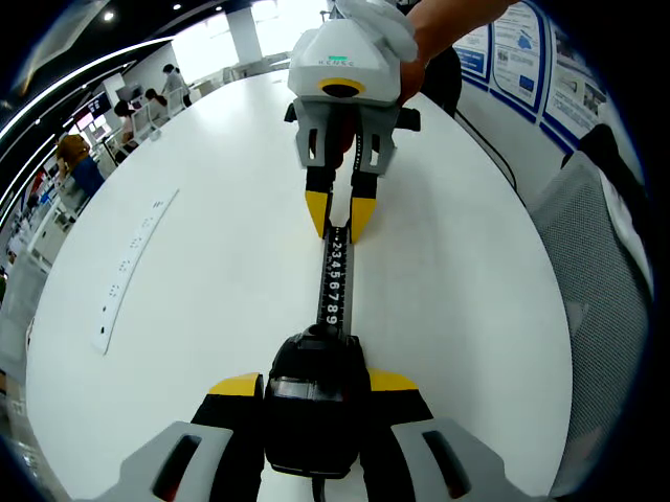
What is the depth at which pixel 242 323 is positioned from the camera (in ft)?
0.60

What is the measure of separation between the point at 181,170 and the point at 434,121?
55.8 cm

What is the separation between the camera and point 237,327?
181 mm

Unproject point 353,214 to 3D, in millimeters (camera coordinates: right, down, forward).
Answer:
(28, -43, 193)

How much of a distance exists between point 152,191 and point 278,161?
11.00 inches

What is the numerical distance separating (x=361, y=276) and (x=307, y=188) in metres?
0.09

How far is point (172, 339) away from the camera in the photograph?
0.18 meters

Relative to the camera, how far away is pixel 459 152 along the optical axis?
0.31 meters

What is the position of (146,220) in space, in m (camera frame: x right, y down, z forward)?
(-0.300, -0.075, 0.291)

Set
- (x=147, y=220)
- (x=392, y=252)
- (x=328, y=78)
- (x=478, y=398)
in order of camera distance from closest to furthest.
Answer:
1. (x=328, y=78)
2. (x=478, y=398)
3. (x=392, y=252)
4. (x=147, y=220)

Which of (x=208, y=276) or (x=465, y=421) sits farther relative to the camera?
(x=208, y=276)

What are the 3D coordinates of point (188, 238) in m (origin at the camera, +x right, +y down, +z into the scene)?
(-0.168, -0.031, 0.248)

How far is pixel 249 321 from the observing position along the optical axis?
0.18 metres

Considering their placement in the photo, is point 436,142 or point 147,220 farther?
point 436,142

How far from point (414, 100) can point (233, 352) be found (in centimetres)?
71.3

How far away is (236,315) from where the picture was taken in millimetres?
188

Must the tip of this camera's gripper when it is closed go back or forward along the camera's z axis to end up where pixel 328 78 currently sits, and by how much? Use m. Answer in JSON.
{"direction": "back", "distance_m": 0.019}

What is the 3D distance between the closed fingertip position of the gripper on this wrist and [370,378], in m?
0.03

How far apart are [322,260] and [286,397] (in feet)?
0.48

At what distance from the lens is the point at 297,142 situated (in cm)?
17.2

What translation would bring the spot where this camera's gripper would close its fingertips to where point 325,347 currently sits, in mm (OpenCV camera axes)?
(-2, -23, -25)

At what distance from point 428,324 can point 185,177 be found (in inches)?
17.32

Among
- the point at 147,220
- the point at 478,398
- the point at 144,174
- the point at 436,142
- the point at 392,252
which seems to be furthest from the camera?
the point at 144,174

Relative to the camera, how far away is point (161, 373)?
0.521 feet

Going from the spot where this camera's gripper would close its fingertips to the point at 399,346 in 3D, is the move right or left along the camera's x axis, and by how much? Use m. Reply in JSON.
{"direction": "right", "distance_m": 0.058}

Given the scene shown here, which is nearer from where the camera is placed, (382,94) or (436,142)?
(382,94)

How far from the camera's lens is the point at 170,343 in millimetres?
176
